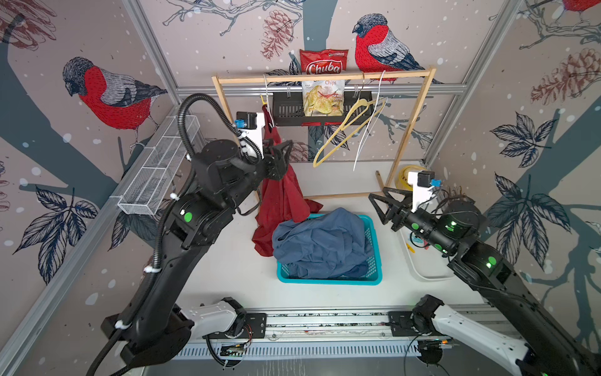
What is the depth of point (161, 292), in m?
0.358
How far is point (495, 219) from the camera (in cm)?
84.0
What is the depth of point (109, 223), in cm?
60.6
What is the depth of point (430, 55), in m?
0.883
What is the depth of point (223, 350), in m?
0.721
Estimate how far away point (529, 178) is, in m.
0.706
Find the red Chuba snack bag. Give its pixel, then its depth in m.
(330, 61), 0.855 m
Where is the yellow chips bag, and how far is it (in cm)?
(320, 97), 87.0 cm
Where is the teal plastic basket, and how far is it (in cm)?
(373, 276), 79.3 cm
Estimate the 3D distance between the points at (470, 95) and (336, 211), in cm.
74.2
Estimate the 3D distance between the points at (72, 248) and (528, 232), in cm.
126.9
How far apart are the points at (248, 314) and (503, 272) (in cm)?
71.5
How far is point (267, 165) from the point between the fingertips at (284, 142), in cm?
10.2
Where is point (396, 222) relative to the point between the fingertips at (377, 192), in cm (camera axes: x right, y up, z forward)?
2.1, -6.3, -7.9
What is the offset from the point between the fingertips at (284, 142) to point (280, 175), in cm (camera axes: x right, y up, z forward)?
-0.1, -8.2, -7.5
